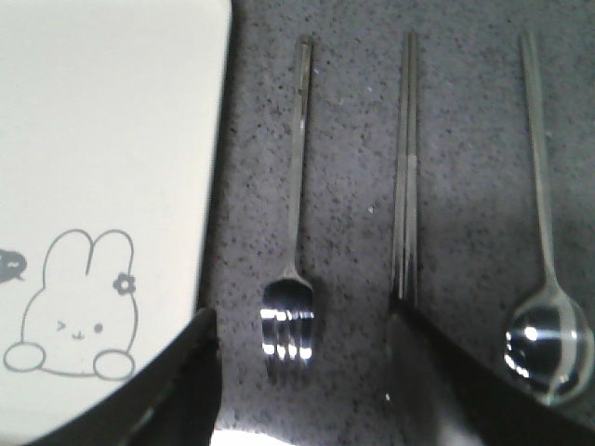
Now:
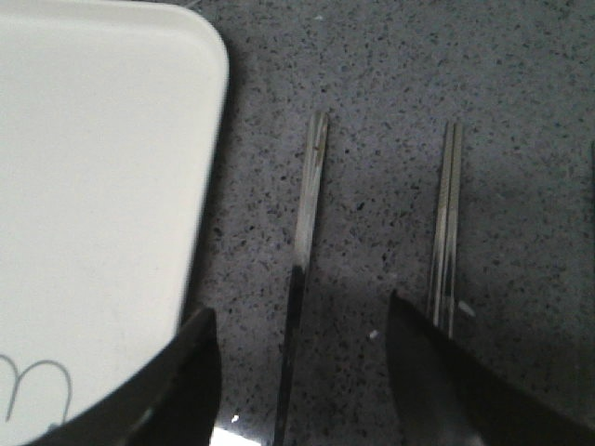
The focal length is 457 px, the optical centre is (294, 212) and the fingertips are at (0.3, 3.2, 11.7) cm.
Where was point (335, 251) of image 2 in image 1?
[324, 135]
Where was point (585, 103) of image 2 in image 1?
[511, 8]
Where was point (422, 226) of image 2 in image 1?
[390, 110]
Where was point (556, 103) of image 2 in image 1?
[488, 10]
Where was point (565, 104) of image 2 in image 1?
[496, 10]
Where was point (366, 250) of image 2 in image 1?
[348, 133]
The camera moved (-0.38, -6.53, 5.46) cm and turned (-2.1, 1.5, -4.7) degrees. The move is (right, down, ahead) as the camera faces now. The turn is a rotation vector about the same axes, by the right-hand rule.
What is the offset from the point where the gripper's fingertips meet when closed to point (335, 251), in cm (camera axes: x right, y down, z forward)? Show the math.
Match in image 1: (324, 135)
Lens distortion: small
Corrected for the turn = (324, 135) rotated by (2.1, -1.5, 4.7) degrees = (319, 120)
Disparity in y = 120 - 251 = -131 px
Pixels from centre = 120 - 212 = -92 px
Depth = (focal length * move down - pixels from centre * move ahead) / disparity = (457 * (-6.53) - (-92) * 5.46) / (-131) = (-2984.21 - (-502.32)) / (-131) = -2481.89 / (-131) = 18.9 cm
Right of the camera = (x - centre x) * depth / focal length = (335 - 294) * 18.9 / 457 = 1.7 cm
Down from the camera = (y - centre y) * depth / focal length = (251 - 212) * 18.9 / 457 = 1.6 cm
Offset = (right, down, depth) - fingertips = (1.7, 1.6, 18.9) - (0.3, 3.2, 11.7) = (1.4, -1.6, 7.2) cm
Between the fingers? no
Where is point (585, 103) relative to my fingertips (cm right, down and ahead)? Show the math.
Match in image 1: (511, 8)
Lens distortion: small
Corrected for the turn = (511, 8) rotated by (2.1, -1.5, 4.7) degrees = (517, 9)
Disparity in y = 9 - 103 = -94 px
Pixels from centre = 9 - 212 = -203 px
Depth = (focal length * move down - pixels from centre * move ahead) / disparity = (457 * (-6.53) - (-203) * 5.46) / (-94) = (-2984.21 - (-1108.38)) / (-94) = -1875.83 / (-94) = 20.0 cm
Right of the camera: about 12.6 cm
Down from the camera: about -4.7 cm
Offset = (right, down, depth) - fingertips = (12.6, -4.7, 20.0) - (0.3, 3.2, 11.7) = (12.3, -7.9, 8.3) cm
Between the fingers? no
